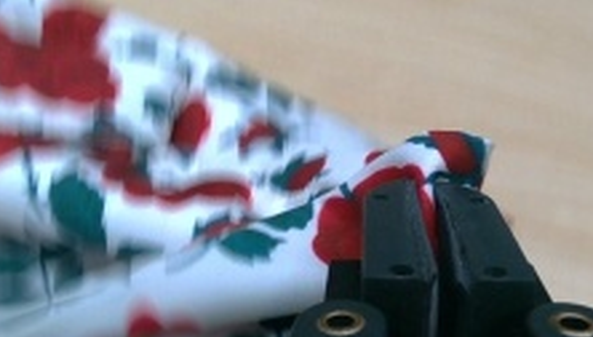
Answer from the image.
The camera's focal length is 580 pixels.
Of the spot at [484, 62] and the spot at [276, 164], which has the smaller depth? the spot at [276, 164]
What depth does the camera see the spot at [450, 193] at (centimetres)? 10.4 cm
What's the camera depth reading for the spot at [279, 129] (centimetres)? 21.2 cm
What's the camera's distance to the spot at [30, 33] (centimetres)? 23.6 cm
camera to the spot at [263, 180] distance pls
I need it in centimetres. 19.5 cm
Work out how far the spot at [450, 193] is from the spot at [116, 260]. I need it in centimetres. 10.9 cm
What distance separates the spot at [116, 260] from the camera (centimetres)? 17.4 cm
